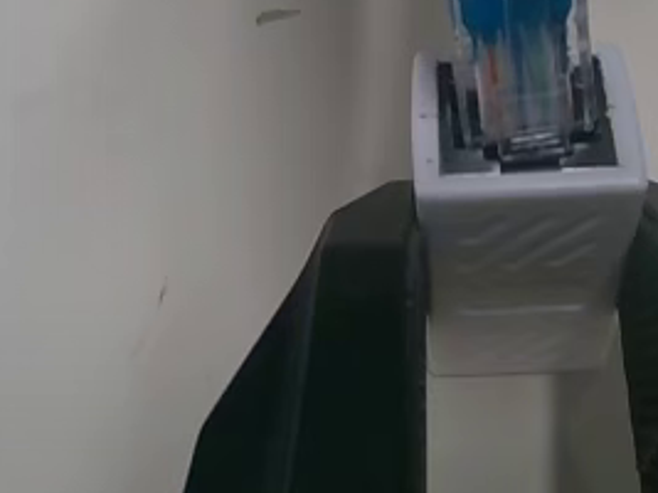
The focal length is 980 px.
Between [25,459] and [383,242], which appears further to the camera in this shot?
[25,459]

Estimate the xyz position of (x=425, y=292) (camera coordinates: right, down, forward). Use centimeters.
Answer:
(0.9, 0.4, 9.0)

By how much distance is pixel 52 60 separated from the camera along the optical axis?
14.6 centimetres

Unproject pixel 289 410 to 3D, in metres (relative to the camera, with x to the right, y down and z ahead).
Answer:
(-0.003, 0.011, 0.069)

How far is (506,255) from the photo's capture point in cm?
8.8

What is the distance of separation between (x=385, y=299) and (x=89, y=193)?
0.07 m

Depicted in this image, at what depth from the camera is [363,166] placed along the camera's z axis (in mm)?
128

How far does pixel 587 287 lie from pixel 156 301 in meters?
0.05

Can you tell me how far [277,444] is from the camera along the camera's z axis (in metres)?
0.07

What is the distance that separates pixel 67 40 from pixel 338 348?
0.10 metres

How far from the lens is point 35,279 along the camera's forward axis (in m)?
0.12

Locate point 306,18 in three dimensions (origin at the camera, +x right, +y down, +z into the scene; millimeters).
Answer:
(-3, -34, 145)

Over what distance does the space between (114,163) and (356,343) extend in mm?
73

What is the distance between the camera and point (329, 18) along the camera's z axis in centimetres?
14.5

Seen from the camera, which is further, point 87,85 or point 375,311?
point 87,85

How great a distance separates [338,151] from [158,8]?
0.136 feet

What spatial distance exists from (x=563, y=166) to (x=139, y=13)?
0.09 meters

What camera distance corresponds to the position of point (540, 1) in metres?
0.08

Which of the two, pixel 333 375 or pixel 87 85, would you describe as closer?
pixel 333 375

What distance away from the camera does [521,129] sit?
0.08m

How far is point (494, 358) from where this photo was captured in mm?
103
